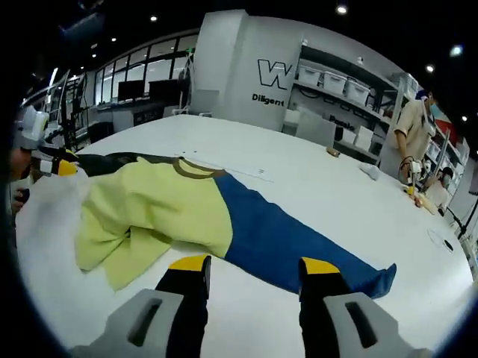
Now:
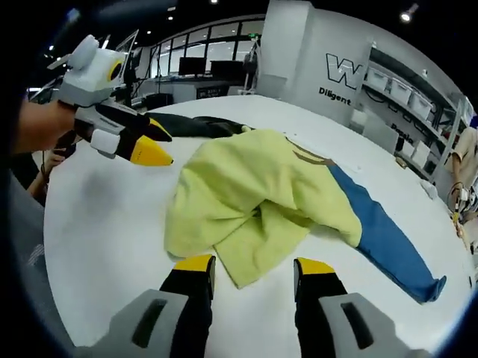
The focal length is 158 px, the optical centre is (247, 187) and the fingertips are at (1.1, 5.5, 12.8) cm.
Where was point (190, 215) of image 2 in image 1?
[83, 239]
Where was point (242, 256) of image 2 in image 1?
[117, 267]
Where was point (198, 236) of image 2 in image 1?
[91, 254]
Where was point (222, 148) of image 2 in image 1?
[99, 188]
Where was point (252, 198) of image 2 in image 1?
[117, 224]
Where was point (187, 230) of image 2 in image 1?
[84, 251]
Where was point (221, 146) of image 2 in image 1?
[98, 186]
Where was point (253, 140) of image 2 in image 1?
[117, 177]
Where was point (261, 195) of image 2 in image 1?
[121, 222]
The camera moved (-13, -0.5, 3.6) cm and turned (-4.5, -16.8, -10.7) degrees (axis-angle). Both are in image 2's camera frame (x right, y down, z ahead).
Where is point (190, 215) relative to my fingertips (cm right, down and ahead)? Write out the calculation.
Match in image 1: (83, 239)
Lens distortion: too large to triangulate
Depth ≈ 13.6 cm
Right of the camera ≈ -5.2 cm
Down from the camera ≈ 2.6 cm
From the fingertips = (right, down, depth) - fingertips = (-5.2, 2.6, 13.6) - (1.1, 5.5, 12.8) = (-6.3, -2.9, 0.8) cm
Would closing now pinch that exact spot? no
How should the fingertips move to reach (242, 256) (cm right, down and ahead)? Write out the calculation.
Match in image 1: (117, 267)
Lens distortion: too large to triangulate
Depth ≈ 14.0 cm
Right of the camera ≈ -0.5 cm
Down from the camera ≈ 6.5 cm
From the fingertips = (right, down, depth) - fingertips = (-0.5, 6.5, 14.0) - (1.1, 5.5, 12.8) = (-1.6, 1.0, 1.2) cm
Would closing now pinch that exact spot? maybe
